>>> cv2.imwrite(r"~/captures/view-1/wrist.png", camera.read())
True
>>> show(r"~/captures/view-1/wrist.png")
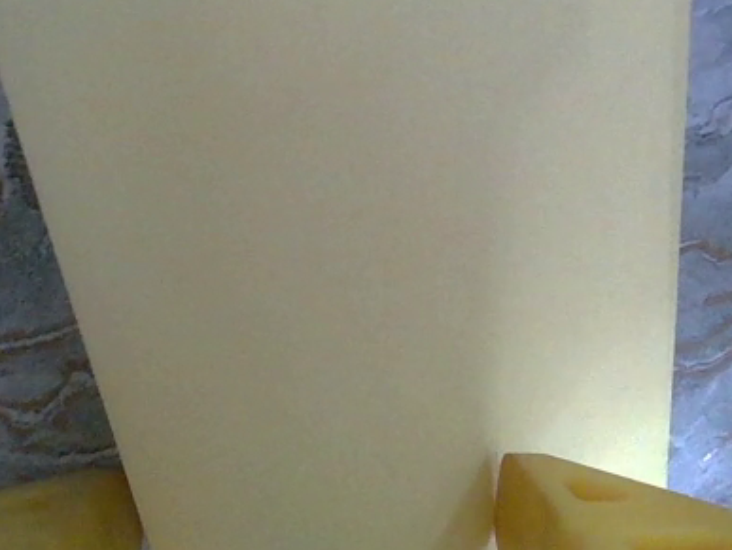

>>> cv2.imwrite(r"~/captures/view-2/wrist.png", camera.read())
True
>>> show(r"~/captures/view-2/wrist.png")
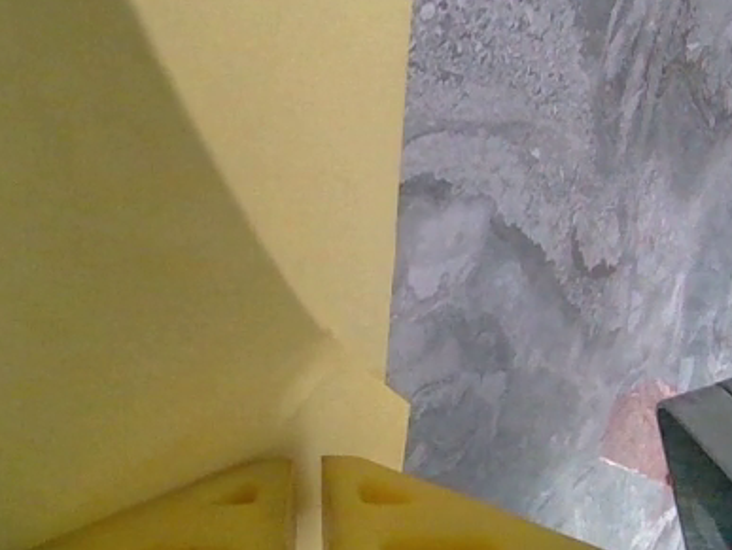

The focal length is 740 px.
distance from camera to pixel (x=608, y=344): 0.213 m
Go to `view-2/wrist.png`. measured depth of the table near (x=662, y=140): 0.203 m
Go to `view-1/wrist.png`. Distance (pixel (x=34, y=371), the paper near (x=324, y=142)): 0.041 m
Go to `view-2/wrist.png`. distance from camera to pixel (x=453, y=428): 0.142 m
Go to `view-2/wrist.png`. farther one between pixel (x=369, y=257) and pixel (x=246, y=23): pixel (x=369, y=257)
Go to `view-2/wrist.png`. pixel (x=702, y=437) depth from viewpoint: 0.114 m
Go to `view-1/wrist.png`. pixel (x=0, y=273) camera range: 0.074 m
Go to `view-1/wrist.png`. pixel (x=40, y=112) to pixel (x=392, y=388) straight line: 0.048 m
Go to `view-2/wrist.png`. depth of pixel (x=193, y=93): 0.068 m
